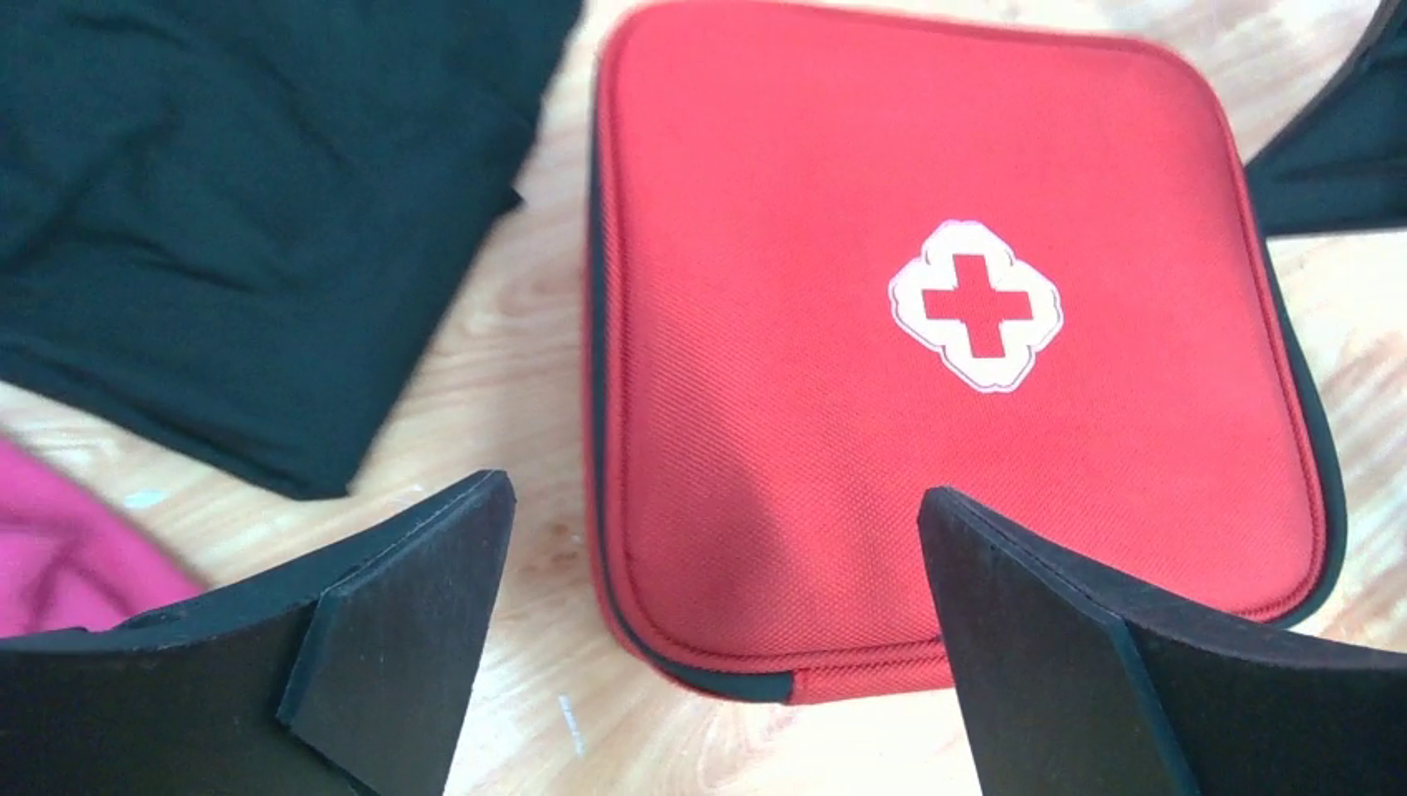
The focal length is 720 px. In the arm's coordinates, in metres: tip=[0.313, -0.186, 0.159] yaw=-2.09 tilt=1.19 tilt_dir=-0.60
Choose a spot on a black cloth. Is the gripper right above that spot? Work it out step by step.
Black cloth: pixel (216, 216)
Going straight down, the gripper lands at: (677, 527)
Offset right in the image ≈ -0.169 m
Offset up in the image ≈ 0.115 m
Image right, in the arm's axes = (cos(yaw), sin(yaw)) = (cos(-2.09), sin(-2.09)) = (-0.496, -0.868)
Image up, in the arm's axes = (-sin(yaw), cos(yaw)) = (0.868, -0.496)
Move = offset right * image right + offset up * image up = -0.169 * (-0.496, -0.868) + 0.115 * (0.868, -0.496) = (0.184, 0.090) m
New position = tip + move = (0.313, -0.186) + (0.184, 0.090) = (0.497, -0.096) m
Length of the move = sqrt(0.184^2 + 0.090^2) = 0.205 m
Lined up (within 0.02 m)? 0.205 >= 0.02, so no
